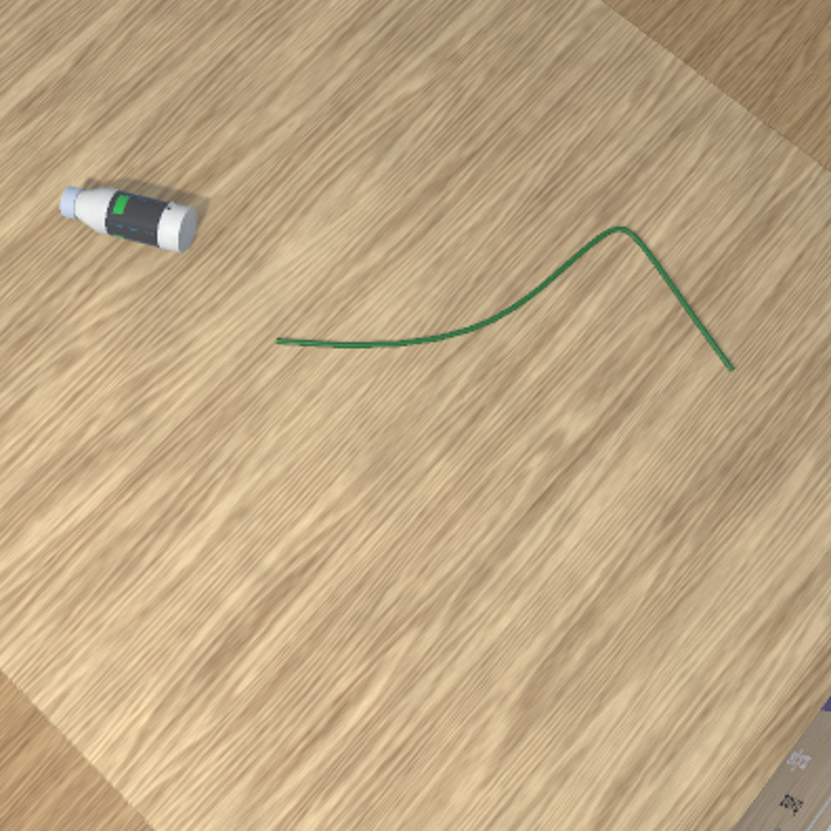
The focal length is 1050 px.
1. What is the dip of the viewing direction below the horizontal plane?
78°
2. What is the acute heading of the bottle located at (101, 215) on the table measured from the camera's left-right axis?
15°
